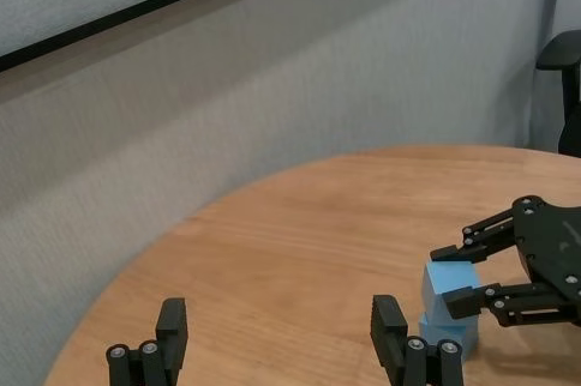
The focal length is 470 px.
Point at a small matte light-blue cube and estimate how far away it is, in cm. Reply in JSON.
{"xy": [463, 333], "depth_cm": 31.1}
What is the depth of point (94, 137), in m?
0.472
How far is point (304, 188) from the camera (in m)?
0.563
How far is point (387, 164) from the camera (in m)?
0.560
